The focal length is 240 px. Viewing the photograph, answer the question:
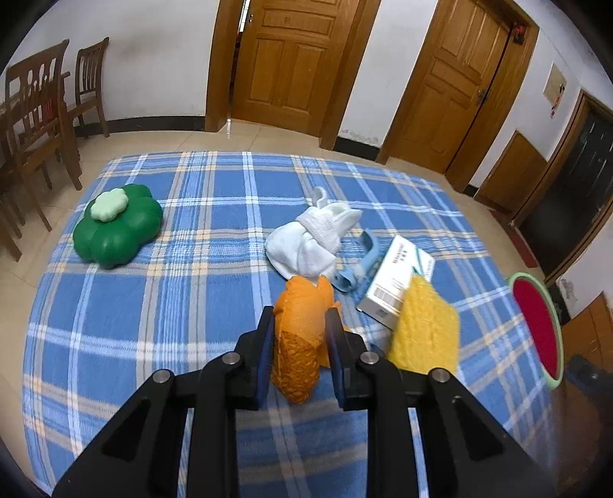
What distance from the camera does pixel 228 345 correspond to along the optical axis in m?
0.141

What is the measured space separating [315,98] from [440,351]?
1.869 metres

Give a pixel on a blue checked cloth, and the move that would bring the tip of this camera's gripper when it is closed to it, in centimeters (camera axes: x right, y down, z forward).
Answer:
[161,307], offset (-10.3, 0.4, 1.4)

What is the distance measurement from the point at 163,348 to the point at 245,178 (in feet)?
0.666

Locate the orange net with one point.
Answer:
(300, 326)

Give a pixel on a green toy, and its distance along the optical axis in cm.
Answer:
[118,226], 14.8 cm

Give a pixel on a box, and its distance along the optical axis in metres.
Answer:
[394, 280], 0.182 metres

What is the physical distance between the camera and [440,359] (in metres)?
0.133

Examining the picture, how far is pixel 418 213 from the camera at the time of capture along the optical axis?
296mm

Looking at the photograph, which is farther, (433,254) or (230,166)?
(230,166)

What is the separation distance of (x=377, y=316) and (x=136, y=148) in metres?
1.829

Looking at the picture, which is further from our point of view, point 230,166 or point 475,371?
point 230,166

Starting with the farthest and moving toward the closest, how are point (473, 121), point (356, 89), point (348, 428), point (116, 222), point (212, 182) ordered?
point (473, 121) > point (356, 89) > point (212, 182) > point (116, 222) > point (348, 428)

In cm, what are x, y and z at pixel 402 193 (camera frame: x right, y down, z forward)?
(14.8, -9.0, 32.2)

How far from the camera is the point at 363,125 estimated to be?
1.484m

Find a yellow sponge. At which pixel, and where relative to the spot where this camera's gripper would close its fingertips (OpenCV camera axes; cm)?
[425, 330], offset (8.3, 1.7, 0.9)

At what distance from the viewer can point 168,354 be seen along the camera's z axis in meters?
0.126

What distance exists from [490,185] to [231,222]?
2.536 meters

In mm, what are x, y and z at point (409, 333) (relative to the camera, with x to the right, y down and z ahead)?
(67, 51, 133)

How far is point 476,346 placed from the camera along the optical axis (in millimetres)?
175

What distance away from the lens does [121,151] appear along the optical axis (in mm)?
1198

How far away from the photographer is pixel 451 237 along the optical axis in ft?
0.925
